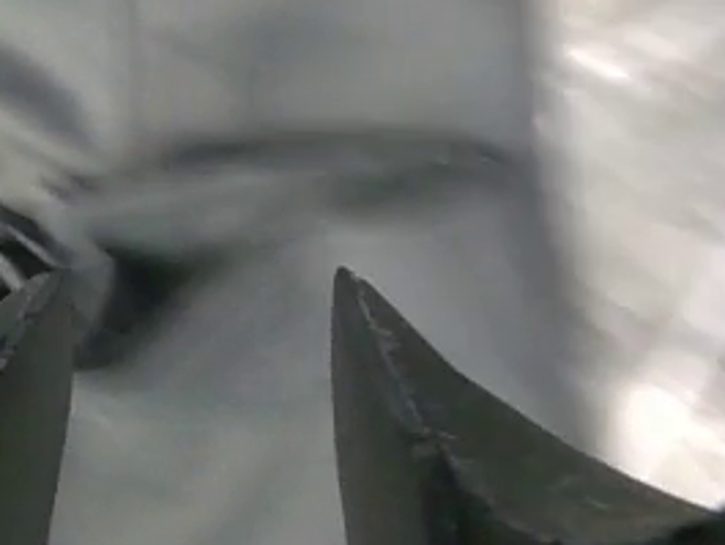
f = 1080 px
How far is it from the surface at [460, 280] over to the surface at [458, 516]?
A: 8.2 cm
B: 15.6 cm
B
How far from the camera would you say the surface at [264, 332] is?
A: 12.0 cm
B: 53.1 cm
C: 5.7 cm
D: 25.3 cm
D
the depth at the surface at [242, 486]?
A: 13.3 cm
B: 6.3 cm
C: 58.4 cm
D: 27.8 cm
D
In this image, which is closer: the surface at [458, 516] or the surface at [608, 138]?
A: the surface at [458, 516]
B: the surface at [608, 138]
A
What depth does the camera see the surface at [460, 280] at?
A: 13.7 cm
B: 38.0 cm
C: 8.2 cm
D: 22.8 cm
D
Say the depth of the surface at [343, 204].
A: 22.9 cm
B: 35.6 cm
A
